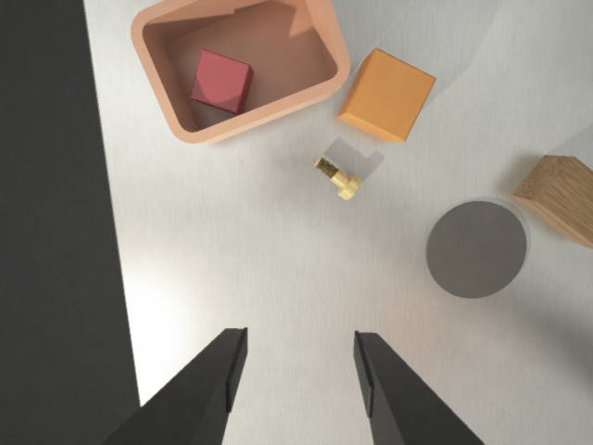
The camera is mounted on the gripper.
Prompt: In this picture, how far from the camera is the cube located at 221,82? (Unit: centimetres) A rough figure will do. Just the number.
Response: 29

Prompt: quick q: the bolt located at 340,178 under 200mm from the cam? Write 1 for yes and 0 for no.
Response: 0

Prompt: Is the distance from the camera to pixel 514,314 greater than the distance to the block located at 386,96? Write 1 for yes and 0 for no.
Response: 1

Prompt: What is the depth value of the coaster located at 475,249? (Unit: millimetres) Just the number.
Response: 354

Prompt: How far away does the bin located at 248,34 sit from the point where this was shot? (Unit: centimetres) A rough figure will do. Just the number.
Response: 31

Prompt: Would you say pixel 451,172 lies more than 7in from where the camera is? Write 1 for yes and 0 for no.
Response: 1

